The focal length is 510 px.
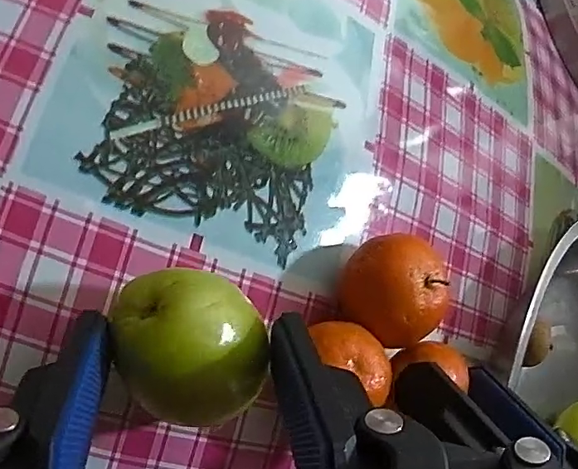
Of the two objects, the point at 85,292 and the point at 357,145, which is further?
the point at 357,145

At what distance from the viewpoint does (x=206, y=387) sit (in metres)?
0.11

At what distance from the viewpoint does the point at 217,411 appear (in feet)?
0.37

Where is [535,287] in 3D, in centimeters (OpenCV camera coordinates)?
(11.1, 2.5, 20.9)

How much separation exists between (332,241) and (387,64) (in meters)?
0.09

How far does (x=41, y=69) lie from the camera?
0.445ft

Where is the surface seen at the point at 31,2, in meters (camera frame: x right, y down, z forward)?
(-0.080, -0.074, 0.134)

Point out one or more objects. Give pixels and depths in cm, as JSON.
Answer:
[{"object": "green apple", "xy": [191, 347], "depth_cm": 10.5}]

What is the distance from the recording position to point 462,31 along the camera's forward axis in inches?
10.06

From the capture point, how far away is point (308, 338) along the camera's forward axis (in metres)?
0.11

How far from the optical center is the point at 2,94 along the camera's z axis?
0.422 feet

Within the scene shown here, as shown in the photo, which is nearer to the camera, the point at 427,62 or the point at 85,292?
the point at 85,292

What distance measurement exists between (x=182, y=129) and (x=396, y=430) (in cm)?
11.6

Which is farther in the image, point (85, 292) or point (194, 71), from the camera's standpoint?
point (194, 71)

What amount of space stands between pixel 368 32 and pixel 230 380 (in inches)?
6.59

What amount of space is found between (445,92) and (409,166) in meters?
0.06

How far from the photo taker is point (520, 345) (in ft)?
0.65

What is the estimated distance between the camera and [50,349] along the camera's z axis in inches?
5.12
